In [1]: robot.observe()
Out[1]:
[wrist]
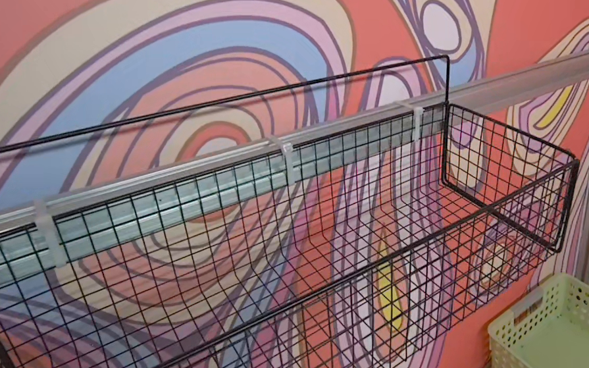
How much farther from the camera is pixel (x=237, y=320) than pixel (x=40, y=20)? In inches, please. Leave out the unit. 5.1
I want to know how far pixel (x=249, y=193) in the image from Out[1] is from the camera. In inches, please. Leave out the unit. 14.0
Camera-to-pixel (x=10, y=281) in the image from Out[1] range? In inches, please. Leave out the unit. 12.2
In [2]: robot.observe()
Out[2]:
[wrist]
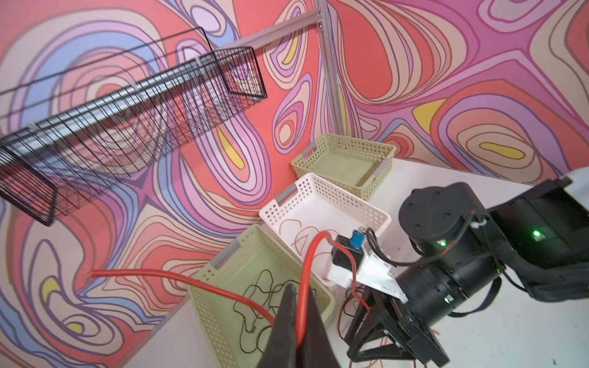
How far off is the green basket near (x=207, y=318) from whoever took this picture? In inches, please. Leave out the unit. 17.4
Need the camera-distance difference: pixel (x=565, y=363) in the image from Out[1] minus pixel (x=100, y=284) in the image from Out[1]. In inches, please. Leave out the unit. 9.8
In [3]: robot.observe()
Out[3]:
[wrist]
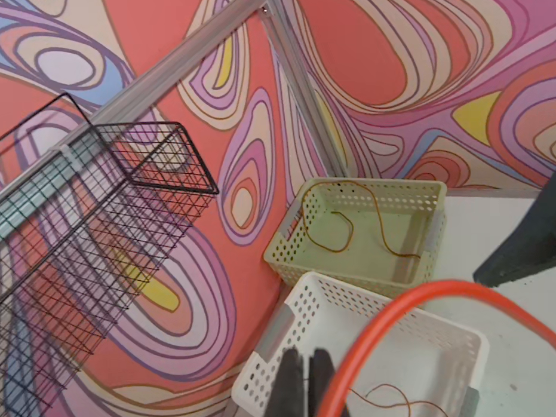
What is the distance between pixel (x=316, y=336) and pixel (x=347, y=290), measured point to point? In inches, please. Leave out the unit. 4.1
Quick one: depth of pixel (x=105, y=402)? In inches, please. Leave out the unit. 22.3
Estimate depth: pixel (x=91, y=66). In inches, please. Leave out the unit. 20.2
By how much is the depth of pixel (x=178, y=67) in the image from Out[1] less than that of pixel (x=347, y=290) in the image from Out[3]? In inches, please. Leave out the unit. 11.2
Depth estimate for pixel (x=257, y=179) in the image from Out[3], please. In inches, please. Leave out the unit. 30.2
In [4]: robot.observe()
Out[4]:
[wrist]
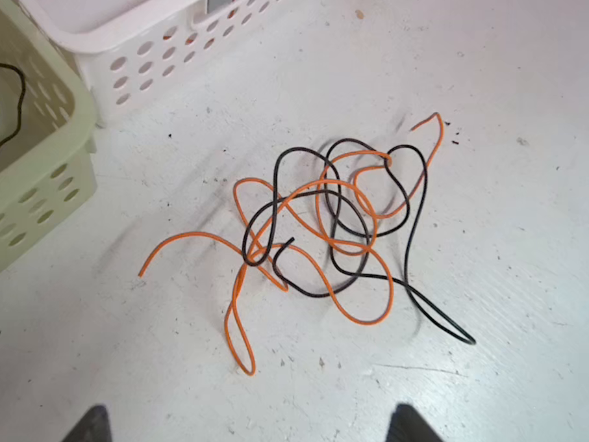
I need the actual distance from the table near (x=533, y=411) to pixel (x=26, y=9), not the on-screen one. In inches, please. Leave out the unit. 11.9
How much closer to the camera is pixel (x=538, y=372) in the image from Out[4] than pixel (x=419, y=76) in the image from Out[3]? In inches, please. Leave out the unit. 16.7
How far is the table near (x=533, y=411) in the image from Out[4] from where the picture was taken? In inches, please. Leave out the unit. 10.1
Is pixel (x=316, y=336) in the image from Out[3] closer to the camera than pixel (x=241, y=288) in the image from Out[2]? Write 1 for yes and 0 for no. 0
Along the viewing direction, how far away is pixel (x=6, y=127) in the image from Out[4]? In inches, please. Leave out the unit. 8.5
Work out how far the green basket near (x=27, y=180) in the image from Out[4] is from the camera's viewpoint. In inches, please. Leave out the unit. 5.5
